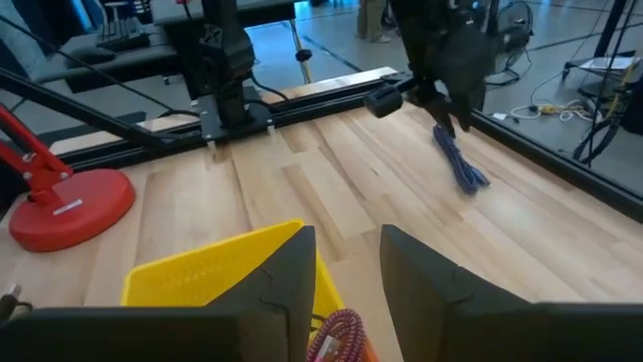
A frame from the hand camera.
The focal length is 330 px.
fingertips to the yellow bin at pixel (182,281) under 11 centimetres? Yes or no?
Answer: no
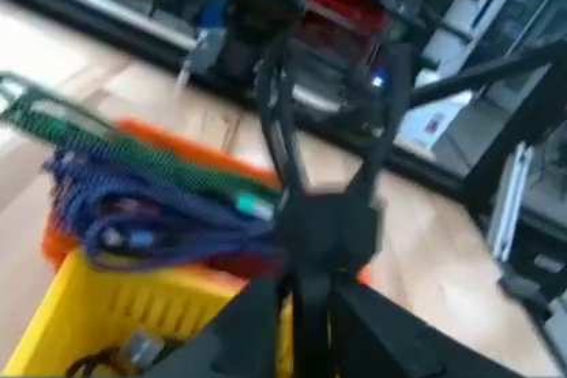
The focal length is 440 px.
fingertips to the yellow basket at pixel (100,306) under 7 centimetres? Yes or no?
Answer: no
